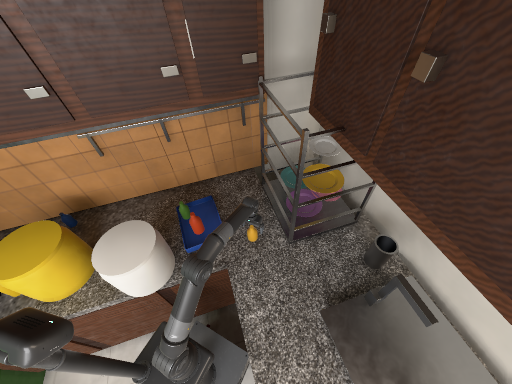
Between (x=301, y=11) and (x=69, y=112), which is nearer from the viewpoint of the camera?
(x=69, y=112)

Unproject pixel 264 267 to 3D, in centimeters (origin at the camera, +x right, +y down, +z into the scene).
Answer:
(4.9, 43.8, 129.7)

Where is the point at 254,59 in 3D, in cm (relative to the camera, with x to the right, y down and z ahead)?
(-0.7, -63.2, 106.7)

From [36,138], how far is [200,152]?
83.1 cm

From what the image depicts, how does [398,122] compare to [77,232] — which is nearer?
[398,122]

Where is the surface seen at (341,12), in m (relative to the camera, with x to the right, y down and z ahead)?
(0.268, -0.562, 0.701)

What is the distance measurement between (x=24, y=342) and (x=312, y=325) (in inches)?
40.97

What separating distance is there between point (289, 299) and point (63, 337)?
0.924m

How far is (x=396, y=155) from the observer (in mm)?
640

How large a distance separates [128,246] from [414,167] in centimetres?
120.5

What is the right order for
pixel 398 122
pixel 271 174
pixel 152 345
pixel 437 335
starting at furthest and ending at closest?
1. pixel 271 174
2. pixel 152 345
3. pixel 437 335
4. pixel 398 122

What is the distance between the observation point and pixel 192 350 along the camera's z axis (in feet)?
3.442

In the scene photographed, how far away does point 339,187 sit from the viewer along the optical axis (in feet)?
3.733

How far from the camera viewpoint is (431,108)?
1.680 ft

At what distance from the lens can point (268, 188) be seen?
5.459ft

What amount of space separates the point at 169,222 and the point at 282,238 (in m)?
0.776

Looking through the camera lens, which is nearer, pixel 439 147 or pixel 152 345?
pixel 439 147

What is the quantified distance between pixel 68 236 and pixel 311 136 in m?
1.337

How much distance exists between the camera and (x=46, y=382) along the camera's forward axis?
171.1 cm

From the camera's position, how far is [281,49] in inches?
53.21

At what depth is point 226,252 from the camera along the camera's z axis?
137.0cm

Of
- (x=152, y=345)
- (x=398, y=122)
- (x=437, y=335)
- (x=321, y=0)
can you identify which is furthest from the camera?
(x=321, y=0)

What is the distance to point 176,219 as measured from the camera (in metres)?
1.551
